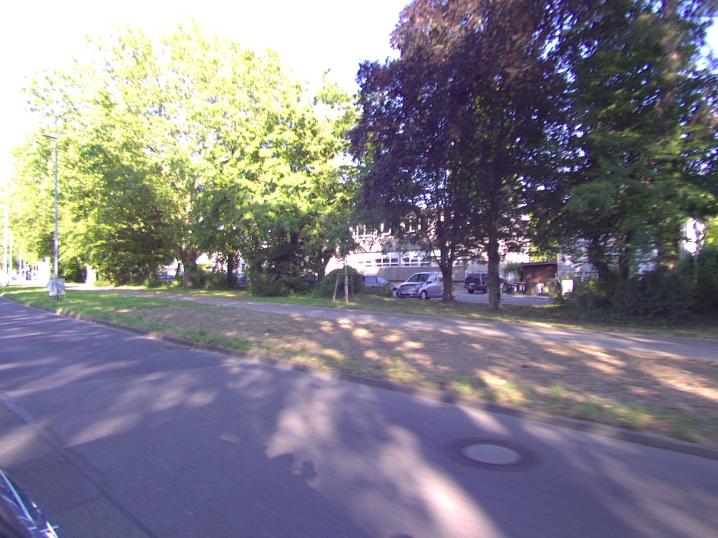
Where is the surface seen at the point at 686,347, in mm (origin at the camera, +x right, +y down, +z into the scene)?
(8390, 1960, 11396)

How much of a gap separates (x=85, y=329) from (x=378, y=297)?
15.0 m

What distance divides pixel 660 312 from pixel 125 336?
15450mm

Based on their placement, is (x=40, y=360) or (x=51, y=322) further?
(x=51, y=322)

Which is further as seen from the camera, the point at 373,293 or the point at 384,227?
the point at 373,293

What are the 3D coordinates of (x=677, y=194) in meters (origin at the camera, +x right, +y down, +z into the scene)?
(8.57, -1.94, 11.95)

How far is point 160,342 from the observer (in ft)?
38.4

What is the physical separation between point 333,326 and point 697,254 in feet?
37.7

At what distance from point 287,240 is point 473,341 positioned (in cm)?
1938

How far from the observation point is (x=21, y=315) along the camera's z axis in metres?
23.3

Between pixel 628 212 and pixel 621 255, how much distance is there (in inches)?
52.8

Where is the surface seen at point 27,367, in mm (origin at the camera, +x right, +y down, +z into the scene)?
(-6624, 1906, 9178)

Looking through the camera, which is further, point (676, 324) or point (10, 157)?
point (10, 157)

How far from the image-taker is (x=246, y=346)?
1135 centimetres

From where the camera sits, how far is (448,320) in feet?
63.6

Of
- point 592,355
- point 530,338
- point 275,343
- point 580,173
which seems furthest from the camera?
point 580,173

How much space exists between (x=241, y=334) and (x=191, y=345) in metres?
2.50

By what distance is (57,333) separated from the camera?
14.9 m

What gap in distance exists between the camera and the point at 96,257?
52.1 m

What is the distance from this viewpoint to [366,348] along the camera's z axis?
35.1 ft

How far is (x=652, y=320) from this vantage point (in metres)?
13.0

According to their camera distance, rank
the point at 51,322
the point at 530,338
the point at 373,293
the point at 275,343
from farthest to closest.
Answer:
the point at 373,293 → the point at 51,322 → the point at 530,338 → the point at 275,343

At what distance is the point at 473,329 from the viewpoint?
16.0 m
